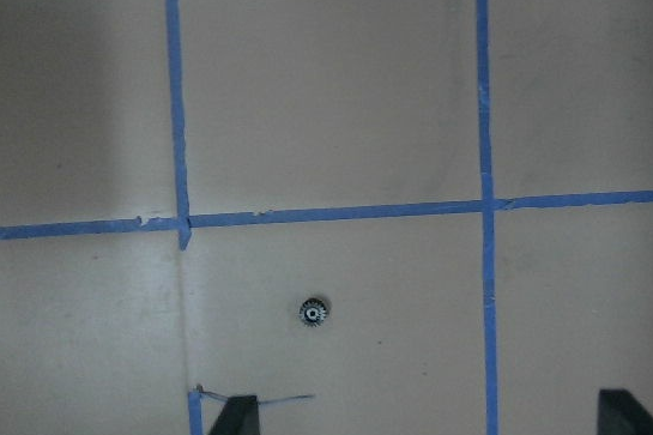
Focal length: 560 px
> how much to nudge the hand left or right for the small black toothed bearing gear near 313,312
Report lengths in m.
Left 0.070 m.
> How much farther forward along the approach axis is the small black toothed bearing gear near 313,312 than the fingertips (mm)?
290 mm.
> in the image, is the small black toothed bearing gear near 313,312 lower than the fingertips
No.
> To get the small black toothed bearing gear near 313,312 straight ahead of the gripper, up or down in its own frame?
Down.
